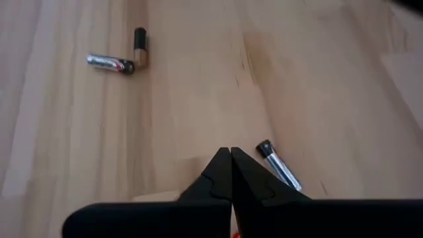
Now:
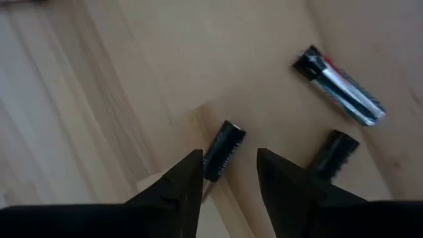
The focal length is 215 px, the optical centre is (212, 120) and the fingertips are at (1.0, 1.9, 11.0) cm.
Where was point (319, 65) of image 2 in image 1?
[269, 151]
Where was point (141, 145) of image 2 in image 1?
[148, 172]
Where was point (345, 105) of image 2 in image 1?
[280, 177]
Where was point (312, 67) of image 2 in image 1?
[265, 150]
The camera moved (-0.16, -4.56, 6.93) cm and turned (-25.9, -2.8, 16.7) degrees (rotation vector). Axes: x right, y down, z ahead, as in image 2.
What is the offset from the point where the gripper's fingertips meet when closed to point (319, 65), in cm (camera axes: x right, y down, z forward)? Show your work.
Match in image 1: (269, 151)
Lens distortion: small
Without the rotation = (269, 151) rotated by (25.9, 2.8, -16.7) degrees = (276, 31)
Shift in x = 276 - 319 = -43 px
Pixels from centre = 276 - 212 = 64 px
Depth = (focal length · move right - pixels from centre · move ahead) / shift = (215 · (-0.16) - 64 · 6.93) / (-43) = (-34.4 - 443.52) / (-43) = -477.92 / (-43) = 11.1 cm
Right of the camera = (x - centre x) · depth / focal length = (319 - 212) · 11.1 / 215 = 5.5 cm
Down from the camera = (y - centre y) · depth / focal length = (65 - 120) · 11.1 / 215 = -2.8 cm
From the fingertips = (right, down, depth) - fingertips = (5.5, -2.8, 11.1) - (1.0, 1.9, 11.0) = (4.5, -4.7, 0.1) cm
Would the fingertips close on that exact spot? no
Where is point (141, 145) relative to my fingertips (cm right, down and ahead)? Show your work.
Match in image 1: (148, 172)
Lens distortion: small
Without the rotation = (148, 172) rotated by (25.9, 2.8, -16.7) degrees = (164, 89)
Shift in y = 89 - 145 = -56 px
Pixels from centre = 89 - 120 = -31 px
Depth = (focal length · move down - pixels from centre · move ahead) / shift = (215 · (-4.56) - (-31) · 6.93) / (-56) = (-980.4 - (-214.83)) / (-56) = -765.57 / (-56) = 13.7 cm
Right of the camera = (x - centre x) · depth / focal length = (141 - 212) · 13.7 / 215 = -4.5 cm
Down from the camera = (y - centre y) · depth / focal length = (145 - 120) · 13.7 / 215 = 1.6 cm
From the fingertips = (right, down, depth) - fingertips = (-4.5, 1.6, 13.7) - (1.0, 1.9, 11.0) = (-5.5, -0.3, 2.7) cm
Would the fingertips close on that exact spot? no
